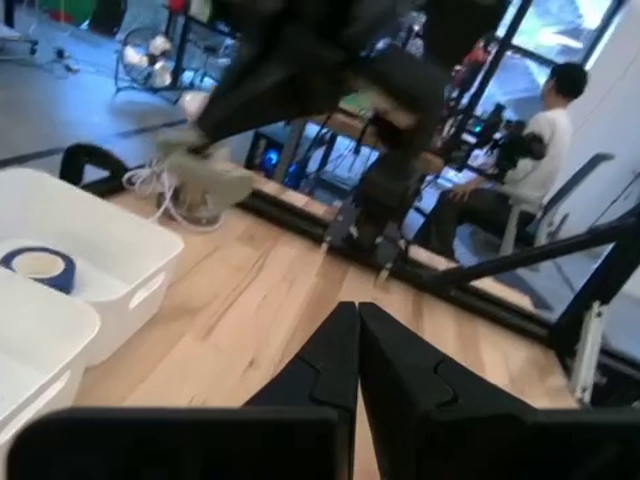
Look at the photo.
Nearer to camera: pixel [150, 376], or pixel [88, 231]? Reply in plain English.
Between pixel [88, 231] and pixel [150, 376], the nearer to the camera turns out to be pixel [150, 376].
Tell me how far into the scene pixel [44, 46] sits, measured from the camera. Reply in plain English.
The photo places pixel [44, 46] at a depth of 379.0 cm.
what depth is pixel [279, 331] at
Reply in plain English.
From the viewpoint of this photo, pixel [279, 331] is 49.5 cm away.
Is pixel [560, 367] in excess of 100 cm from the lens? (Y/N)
N
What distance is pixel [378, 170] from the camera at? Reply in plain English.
The depth of pixel [378, 170] is 65.1 cm.
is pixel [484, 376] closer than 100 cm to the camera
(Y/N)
Y
